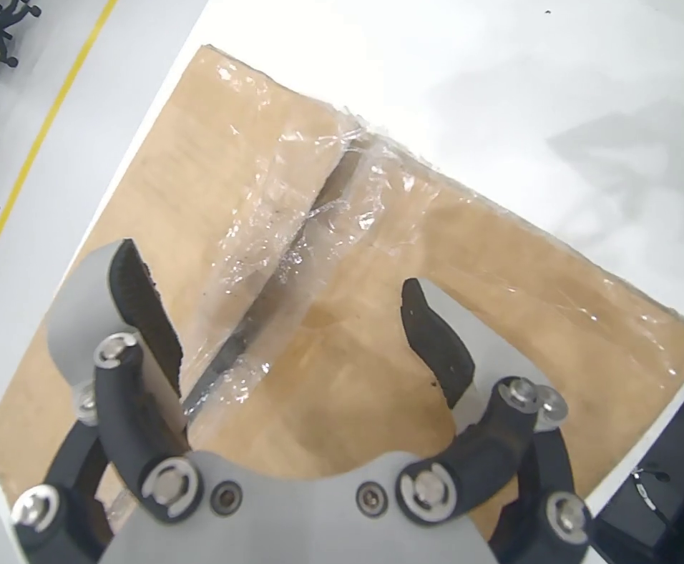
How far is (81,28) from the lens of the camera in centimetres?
153.1

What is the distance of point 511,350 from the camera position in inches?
3.75

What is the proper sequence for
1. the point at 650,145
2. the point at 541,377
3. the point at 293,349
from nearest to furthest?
the point at 541,377 → the point at 293,349 → the point at 650,145

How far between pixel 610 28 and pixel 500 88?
0.090 metres

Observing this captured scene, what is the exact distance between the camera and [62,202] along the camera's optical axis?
4.630 feet

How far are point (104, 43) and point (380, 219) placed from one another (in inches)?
83.42

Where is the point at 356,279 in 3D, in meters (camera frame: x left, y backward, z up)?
(-0.005, -0.128, 0.001)

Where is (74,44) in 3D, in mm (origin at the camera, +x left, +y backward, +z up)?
(1438, -1534, 1280)

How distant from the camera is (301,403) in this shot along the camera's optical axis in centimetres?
13.1

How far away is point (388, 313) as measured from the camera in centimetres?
12.4

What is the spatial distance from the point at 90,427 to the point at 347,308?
0.085 meters

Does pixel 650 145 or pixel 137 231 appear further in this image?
pixel 650 145

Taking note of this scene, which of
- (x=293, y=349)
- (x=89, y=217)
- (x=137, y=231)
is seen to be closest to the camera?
(x=293, y=349)

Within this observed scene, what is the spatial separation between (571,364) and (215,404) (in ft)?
0.422

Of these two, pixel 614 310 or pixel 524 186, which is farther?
pixel 524 186

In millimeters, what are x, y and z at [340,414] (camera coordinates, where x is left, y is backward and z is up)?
(1, -127, -48)

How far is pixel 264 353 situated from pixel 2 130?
269.5 centimetres

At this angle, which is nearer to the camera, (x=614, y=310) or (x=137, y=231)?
(x=614, y=310)

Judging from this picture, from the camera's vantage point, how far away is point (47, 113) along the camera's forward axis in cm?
153.9

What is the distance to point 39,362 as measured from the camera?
19.1cm

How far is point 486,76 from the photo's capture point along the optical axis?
0.281 m

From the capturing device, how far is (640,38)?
0.806ft

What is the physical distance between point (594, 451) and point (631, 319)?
0.132 ft
